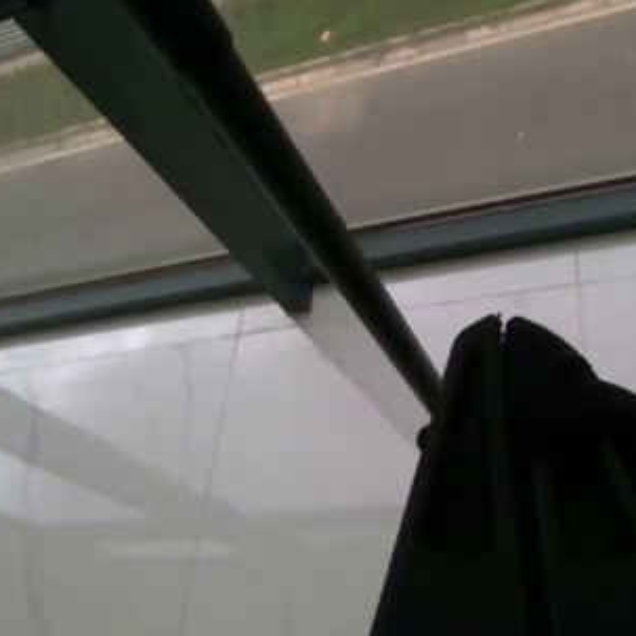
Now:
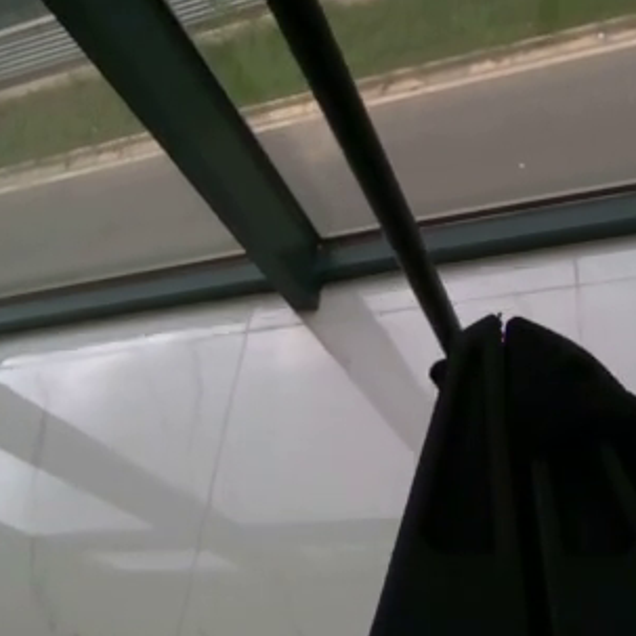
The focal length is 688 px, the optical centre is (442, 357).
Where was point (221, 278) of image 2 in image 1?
[210, 278]
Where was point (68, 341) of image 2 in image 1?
[57, 343]
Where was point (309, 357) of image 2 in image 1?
[303, 360]
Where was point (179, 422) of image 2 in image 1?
[171, 430]
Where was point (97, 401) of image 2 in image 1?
[88, 407]
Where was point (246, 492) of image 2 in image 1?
[241, 502]
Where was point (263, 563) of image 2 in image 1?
[259, 576]
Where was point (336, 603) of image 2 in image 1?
[334, 618]
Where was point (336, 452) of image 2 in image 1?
[332, 460]
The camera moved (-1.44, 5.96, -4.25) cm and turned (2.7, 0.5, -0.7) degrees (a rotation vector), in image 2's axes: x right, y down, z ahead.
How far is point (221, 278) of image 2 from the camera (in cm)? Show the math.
Match in image 1: (210, 278)
Lens distortion: small
With the camera's turn undone = (210, 278) rotated by (-2.7, -0.5, 0.7) degrees = (205, 308)
Disparity in y = 308 - 278 = 30 px
Pixels from centre = 308 - 357 = -49 px
Depth = (focal length × move down - pixels from centre × move ahead) / disparity = (688 × 5.96 - (-49) × (-4.25)) / 30 = (4100.48 - 208.25) / 30 = 3892.23 / 30 = 129.7 cm
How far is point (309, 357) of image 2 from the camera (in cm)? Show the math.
Match in image 1: (303, 360)
Lens distortion: small
With the camera's turn undone = (303, 360) rotated by (-2.7, -0.5, 0.7) degrees = (296, 391)
Disparity in y = 391 - 357 = 34 px
Pixels from centre = 391 - 357 = 34 px
Depth = (focal length × move down - pixels from centre × move ahead) / disparity = (688 × 5.96 - 34 × (-4.25)) / 34 = (4100.48 - (-144.5)) / 34 = 4244.98 / 34 = 124.9 cm
